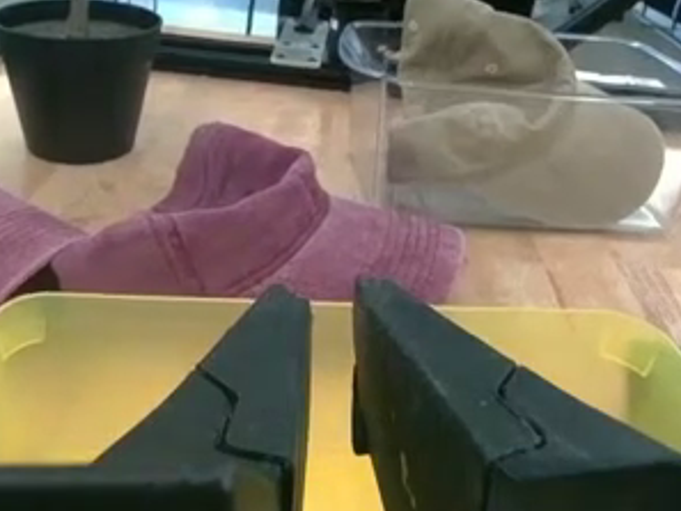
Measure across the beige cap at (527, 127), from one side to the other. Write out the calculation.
Real span ≈ 12.7 cm
Opposite edges: (513, 218), (543, 28)
Span in the image = sqrt((543 - 513)^2 + (218 - 28)^2) = 192 px
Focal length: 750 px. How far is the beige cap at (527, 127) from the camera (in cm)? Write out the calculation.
Depth = focal length * real span / span in the image = 750 * 12.7 / 192 = 49.6 cm
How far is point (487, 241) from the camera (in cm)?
49.0
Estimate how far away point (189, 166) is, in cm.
47.5
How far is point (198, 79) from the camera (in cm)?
75.6
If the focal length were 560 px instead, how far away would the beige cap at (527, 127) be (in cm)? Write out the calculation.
Depth = focal length * real span / span in the image = 560 * 12.7 / 192 = 37.0 cm
